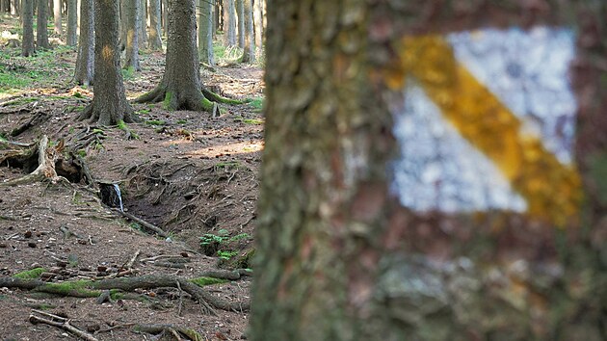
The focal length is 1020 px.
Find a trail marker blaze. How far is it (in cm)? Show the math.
Location: (488, 123)
Edges: (472, 33), (505, 208)
Span in the image = √((505 - 472)² + (208 - 33)²) = 178 px
Actual span ≈ 10.0 cm
Depth = focal length × actual span / span in the image = 1020 × 10.0 / 178 = 57.3 cm
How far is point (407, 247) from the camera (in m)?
0.579
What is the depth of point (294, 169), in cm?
60.4
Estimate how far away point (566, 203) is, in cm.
57.2
